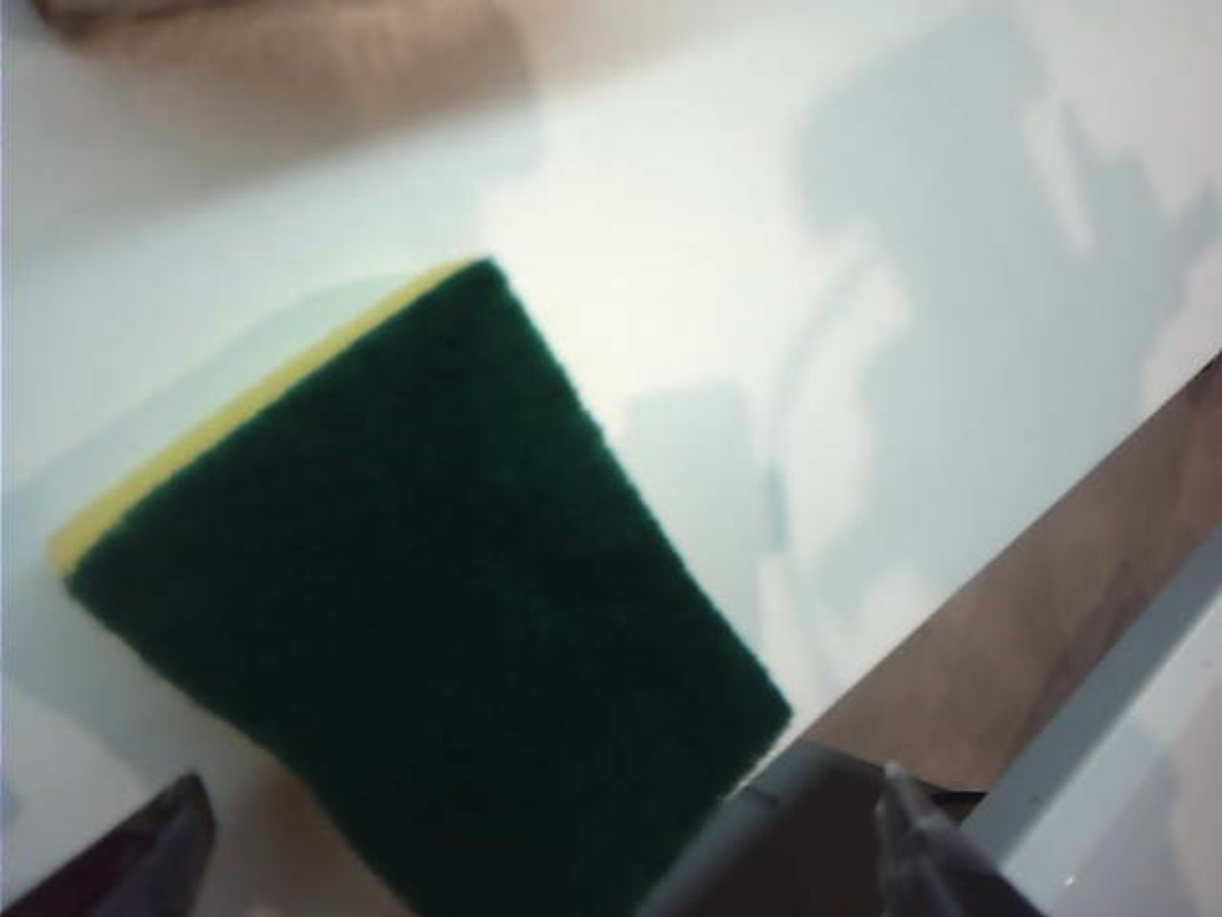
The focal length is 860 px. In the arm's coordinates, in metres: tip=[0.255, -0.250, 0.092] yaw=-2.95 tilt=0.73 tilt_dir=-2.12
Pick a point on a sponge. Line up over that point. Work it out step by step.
Sponge: at (401, 564)
Going straight down, the gripper lands at: (426, 717)
Gap right in the picture ≈ -0.005 m
Gap up in the picture ≈ 0.022 m
Picture right, in the arm's axes = (cos(yaw), sin(yaw)) = (cos(-2.95), sin(-2.95)) = (-0.982, -0.190)
Picture up, in the arm's axes = (-sin(yaw), cos(yaw)) = (0.190, -0.982)
Move = gap right * picture right + gap up * picture up = -0.005 * (-0.982, -0.190) + 0.022 * (0.190, -0.982) = (0.009, -0.021) m
New position = tip + move = (0.255, -0.250) + (0.009, -0.021) = (0.264, -0.271) m
Length of the move = sqrt(0.009^2 + (-0.021)^2) = 0.023 m
Lined up already (within 0.02 m)? 0.023 >= 0.02, so no
